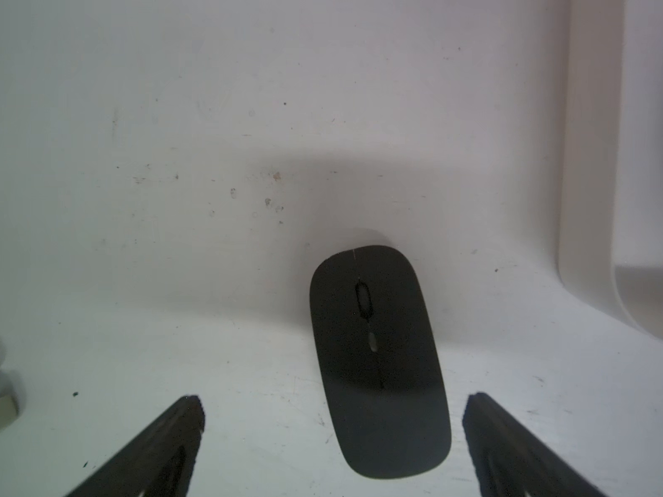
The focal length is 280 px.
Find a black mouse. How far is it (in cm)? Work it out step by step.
Pixel: (374, 341)
Opposite edges: (321, 374), (435, 351)
Size in the image = sqrt((435 - 321)^2 + (374 - 351)^2) = 116 px
Actual size: about 5.7 cm
Depth = focal length * actual size / size in the image = 280 * 5.7 / 116 = 13.8 cm
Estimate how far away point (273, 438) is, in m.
0.16
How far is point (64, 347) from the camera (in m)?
0.18
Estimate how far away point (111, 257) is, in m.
0.17
